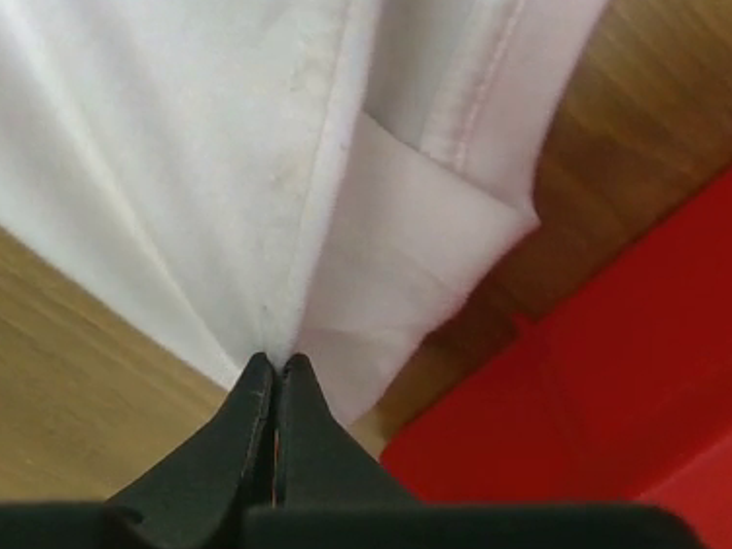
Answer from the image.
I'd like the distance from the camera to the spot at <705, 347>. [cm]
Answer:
14.2 centimeters, roughly.
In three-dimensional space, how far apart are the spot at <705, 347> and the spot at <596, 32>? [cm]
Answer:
About 6.8 centimeters apart.
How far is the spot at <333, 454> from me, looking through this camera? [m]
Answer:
Roughly 0.094 meters.
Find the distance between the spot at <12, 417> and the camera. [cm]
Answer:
Somewhere near 20.3 centimeters.
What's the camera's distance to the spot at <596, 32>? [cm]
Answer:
Estimated at 16.2 centimeters.
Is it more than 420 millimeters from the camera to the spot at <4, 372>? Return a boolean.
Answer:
false
